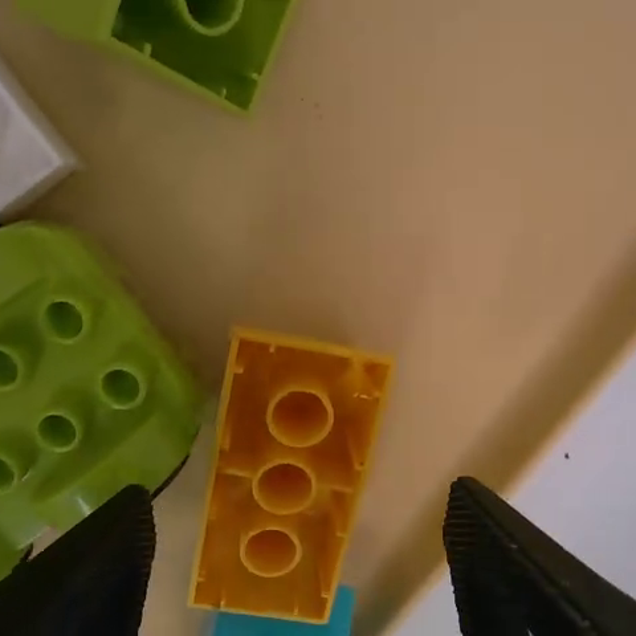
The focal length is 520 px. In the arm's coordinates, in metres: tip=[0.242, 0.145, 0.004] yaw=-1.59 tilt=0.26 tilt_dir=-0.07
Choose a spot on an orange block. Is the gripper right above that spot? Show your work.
Orange block: at (284, 484)
Going straight down, the gripper lands at: (300, 477)
Error right in the picture ≈ -0.003 m
Error up in the picture ≈ -0.003 m
Picture right, in the arm's axes = (cos(yaw), sin(yaw)) = (cos(-1.59), sin(-1.59)) = (-0.019, -1.000)
Picture up, in the arm's axes = (-sin(yaw), cos(yaw)) = (1.000, -0.019)
Move = error right · picture right + error up · picture up = -0.003 · (-0.019, -1.000) + (-0.003) · (1.000, -0.019) = (-0.003, 0.003) m
Goal = tip + move = (0.242, 0.145) + (-0.003, 0.003) = (0.239, 0.148) m
Length of the move = √((-0.003)² + 0.003²) = 0.004 m
Lined up (within 0.02 m)? 0.004 < 0.02, so yes
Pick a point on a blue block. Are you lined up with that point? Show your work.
Blue block: at (342, 615)
Going straight down, the gripper lands at: (300, 477)
Error right in the picture ≈ 0.011 m
Error up in the picture ≈ -0.042 m
Picture right, in the arm's axes = (cos(yaw), sin(yaw)) = (cos(-1.59), sin(-1.59)) = (-0.019, -1.000)
Picture up, in the arm's axes = (-sin(yaw), cos(yaw)) = (1.000, -0.019)
Move = error right · picture right + error up · picture up = 0.011 · (-0.019, -1.000) + (-0.042) · (1.000, -0.019) = (-0.042, -0.010) m
Goal = tip + move = (0.242, 0.145) + (-0.042, -0.010) = (0.200, 0.135) m
Length of the move = √((-0.042)² + (-0.010)²) = 0.043 m
Lined up (within 0.02 m)? 0.043 ≥ 0.02, so no
